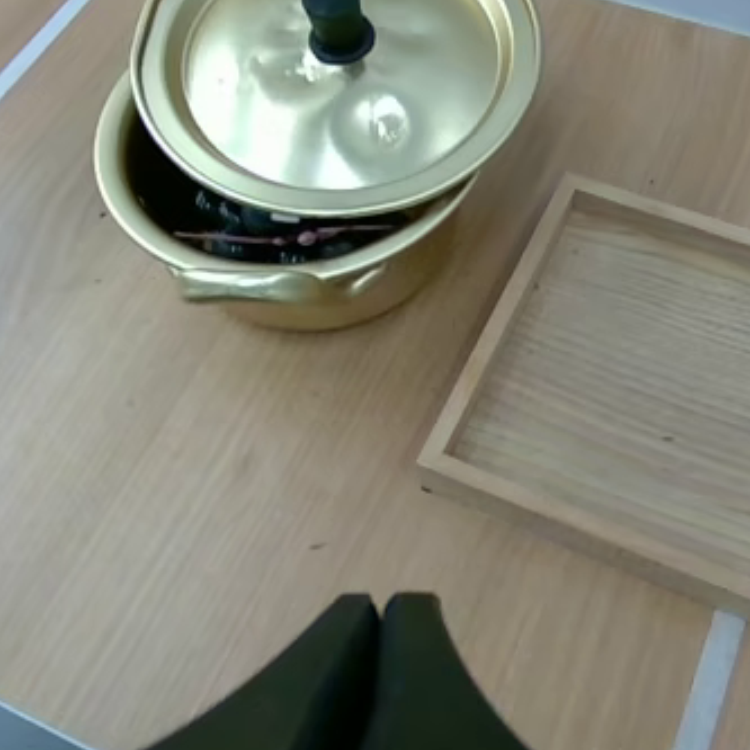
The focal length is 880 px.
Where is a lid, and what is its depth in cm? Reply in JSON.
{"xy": [338, 50], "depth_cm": 34.9}
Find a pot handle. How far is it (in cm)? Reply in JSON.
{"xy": [280, 287], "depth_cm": 30.5}
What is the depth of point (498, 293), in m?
0.404
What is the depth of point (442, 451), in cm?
34.2
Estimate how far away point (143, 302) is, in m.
0.408
